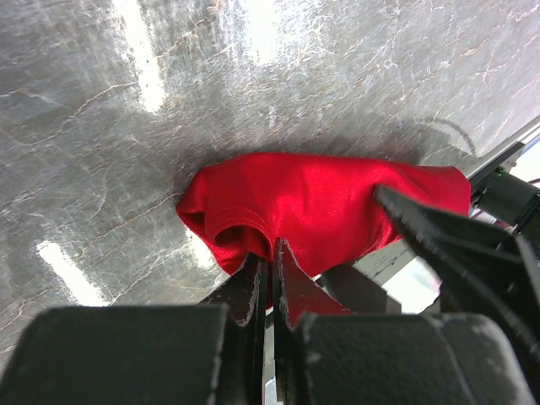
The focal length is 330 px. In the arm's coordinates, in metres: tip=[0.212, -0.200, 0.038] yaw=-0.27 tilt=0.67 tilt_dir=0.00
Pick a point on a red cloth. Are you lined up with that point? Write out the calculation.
Red cloth: at (250, 200)
Going straight down, the gripper lands at: (231, 206)
Gap right in the image ≈ -0.005 m (as if seen from straight overhead; perspective puts the point's pixel right of the landing spot)
Gap up in the image ≈ 0.026 m
Image right, in the arm's axes = (cos(yaw), sin(yaw)) = (cos(-0.27), sin(-0.27)) = (0.964, -0.267)
Image up, in the arm's axes = (-sin(yaw), cos(yaw)) = (0.267, 0.964)
Move = gap right × image right + gap up × image up = -0.005 × (0.964, -0.267) + 0.026 × (0.267, 0.964) = (0.002, 0.026) m
Goal = tip + move = (0.212, -0.200) + (0.002, 0.026) = (0.214, -0.174) m
Distance to move = √(0.002² + 0.026²) = 0.026 m
Lined up (within 0.02 m)? 0.026 ≥ 0.02, so no
